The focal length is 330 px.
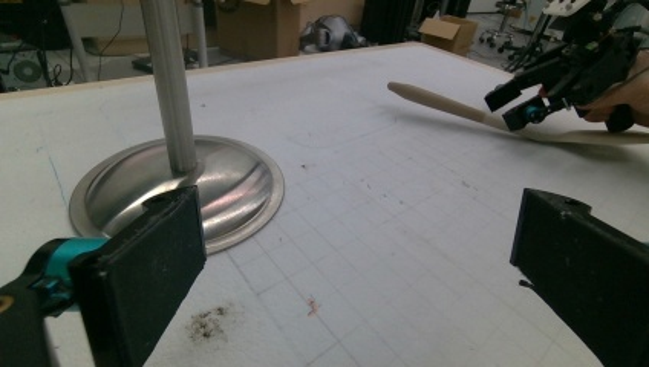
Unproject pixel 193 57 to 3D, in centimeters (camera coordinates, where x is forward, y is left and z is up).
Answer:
(209.6, 83.2, 80.1)

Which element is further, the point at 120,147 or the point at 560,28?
the point at 560,28

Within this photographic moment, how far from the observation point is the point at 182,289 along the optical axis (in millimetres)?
83

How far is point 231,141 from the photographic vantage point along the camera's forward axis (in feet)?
1.015

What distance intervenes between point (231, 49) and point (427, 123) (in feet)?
7.415

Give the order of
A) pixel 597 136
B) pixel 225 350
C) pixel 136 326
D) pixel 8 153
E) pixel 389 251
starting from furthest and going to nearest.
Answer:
1. pixel 597 136
2. pixel 8 153
3. pixel 389 251
4. pixel 225 350
5. pixel 136 326

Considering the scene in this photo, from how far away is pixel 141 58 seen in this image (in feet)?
6.765

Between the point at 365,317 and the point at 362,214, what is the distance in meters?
0.086

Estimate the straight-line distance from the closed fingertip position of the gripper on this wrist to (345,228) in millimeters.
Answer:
129

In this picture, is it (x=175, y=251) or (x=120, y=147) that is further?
(x=120, y=147)

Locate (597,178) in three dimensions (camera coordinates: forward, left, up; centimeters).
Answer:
(34.2, -28.3, 0.6)

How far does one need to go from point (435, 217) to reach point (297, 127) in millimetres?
171

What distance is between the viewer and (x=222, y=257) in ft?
0.682

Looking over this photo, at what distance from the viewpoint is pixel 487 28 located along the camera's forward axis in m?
3.566

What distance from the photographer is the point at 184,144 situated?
233 millimetres

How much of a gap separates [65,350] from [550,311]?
26.5 centimetres

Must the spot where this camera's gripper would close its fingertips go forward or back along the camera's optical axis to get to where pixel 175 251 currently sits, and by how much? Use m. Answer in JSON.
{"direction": "back", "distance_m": 0.033}

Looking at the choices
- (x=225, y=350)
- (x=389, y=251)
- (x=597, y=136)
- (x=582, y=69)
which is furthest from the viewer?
(x=597, y=136)

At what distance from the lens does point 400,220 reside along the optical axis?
0.253 m

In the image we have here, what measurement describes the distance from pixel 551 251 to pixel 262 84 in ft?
1.338

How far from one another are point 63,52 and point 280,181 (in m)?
2.495

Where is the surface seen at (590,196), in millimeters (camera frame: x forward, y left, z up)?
(312, -251, -12)

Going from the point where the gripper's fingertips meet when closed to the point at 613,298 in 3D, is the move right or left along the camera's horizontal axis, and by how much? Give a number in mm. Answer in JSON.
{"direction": "right", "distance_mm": 46}

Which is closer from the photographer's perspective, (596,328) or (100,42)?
(596,328)

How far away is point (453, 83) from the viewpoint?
53.3cm

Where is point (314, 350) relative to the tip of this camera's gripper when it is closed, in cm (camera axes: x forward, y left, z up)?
(5.4, 1.5, -7.8)

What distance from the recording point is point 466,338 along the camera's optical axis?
182 mm
